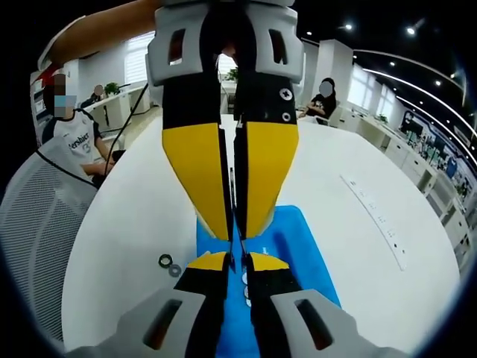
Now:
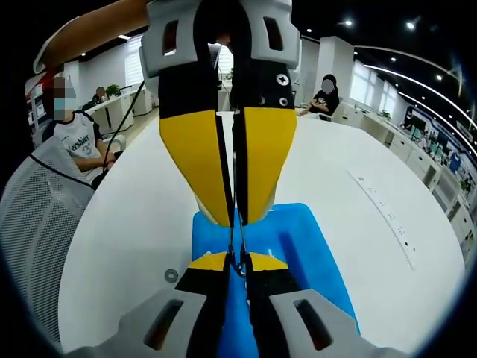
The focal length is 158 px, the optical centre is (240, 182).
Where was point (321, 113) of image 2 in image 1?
[318, 116]
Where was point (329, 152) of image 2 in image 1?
[323, 157]
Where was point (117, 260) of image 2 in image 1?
[120, 257]
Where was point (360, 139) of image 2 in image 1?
[355, 144]
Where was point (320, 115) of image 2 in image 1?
[317, 118]
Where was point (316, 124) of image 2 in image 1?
[313, 129]
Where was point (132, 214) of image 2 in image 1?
[134, 213]
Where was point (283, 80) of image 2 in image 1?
moved
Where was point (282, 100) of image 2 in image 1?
moved
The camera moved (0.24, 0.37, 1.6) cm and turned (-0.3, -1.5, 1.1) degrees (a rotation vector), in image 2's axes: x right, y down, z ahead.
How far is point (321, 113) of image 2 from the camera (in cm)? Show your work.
In image 1: (318, 116)
Lens distortion: too large to triangulate
Depth: about 175.3 cm
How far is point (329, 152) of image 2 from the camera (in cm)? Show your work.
In image 1: (323, 157)
Lens distortion: too large to triangulate
Depth: about 39.7 cm
